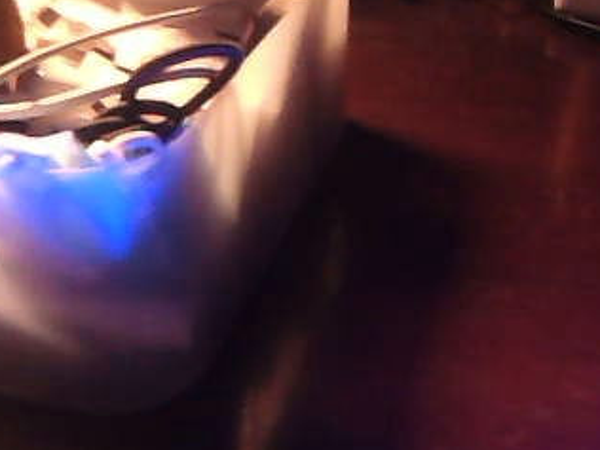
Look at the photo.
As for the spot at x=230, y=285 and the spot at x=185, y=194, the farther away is the spot at x=230, y=285.
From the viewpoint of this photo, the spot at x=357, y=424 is 10.3 in away.
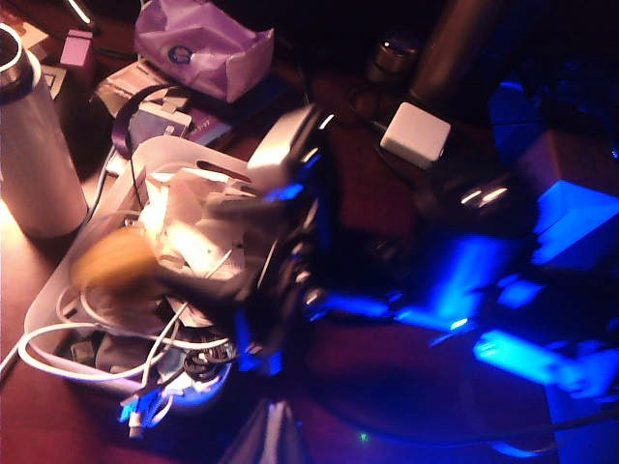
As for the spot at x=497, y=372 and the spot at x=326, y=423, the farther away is the spot at x=497, y=372.
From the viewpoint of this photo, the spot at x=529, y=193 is 9.5 in away.
